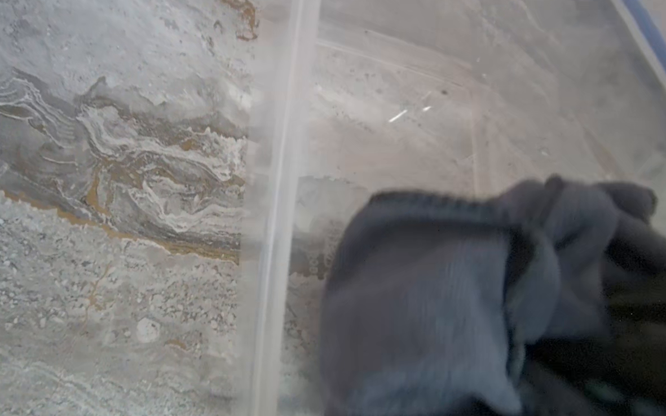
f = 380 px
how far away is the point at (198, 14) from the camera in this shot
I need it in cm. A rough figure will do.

About 19 cm.

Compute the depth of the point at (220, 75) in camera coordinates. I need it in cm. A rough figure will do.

About 19 cm.

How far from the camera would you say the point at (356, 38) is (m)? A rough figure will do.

About 0.21 m.

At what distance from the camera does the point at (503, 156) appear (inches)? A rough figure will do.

About 9 in.

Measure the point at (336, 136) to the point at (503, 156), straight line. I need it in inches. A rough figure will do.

About 4 in.

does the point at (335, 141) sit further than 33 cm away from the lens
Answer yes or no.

No.

